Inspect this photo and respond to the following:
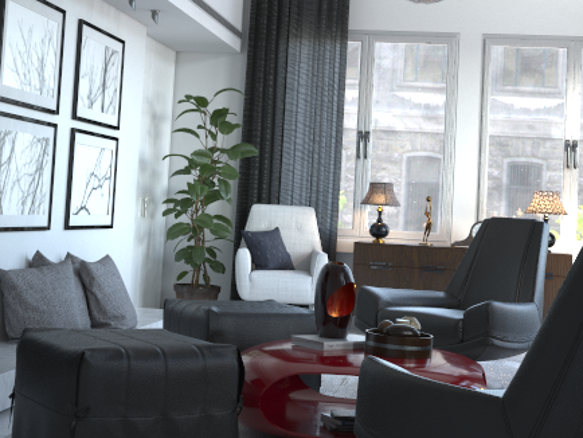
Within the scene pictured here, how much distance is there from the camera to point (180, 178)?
8.53 meters

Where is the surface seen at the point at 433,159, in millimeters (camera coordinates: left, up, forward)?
(-985, 418, 8290)

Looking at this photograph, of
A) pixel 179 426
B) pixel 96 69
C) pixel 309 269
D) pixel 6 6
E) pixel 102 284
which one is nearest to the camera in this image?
pixel 179 426

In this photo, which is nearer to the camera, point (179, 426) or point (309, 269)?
point (179, 426)

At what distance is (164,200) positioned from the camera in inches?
320

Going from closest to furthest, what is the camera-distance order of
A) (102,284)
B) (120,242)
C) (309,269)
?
(102,284) < (120,242) < (309,269)

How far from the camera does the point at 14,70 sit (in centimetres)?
523

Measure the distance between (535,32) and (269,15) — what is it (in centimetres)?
186

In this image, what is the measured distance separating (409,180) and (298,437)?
4419 millimetres

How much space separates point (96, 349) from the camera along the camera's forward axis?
11.5ft

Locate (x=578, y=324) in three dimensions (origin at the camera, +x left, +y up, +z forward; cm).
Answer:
(-59, -21, 248)

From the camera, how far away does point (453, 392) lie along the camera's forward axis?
8.90 ft

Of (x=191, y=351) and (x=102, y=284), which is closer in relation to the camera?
(x=191, y=351)

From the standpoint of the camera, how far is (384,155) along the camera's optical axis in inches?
328

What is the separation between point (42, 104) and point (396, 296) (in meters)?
1.95

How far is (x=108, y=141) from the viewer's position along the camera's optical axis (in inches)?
263

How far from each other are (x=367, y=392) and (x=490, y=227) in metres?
3.26

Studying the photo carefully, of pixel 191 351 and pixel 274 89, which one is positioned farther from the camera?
pixel 274 89

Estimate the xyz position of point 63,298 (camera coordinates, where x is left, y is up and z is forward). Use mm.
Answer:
(1030, -358, 5431)

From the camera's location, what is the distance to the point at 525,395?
2.56 metres

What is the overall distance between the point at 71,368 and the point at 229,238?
5007mm

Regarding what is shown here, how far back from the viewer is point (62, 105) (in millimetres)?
5937

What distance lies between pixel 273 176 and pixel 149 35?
1.35 m
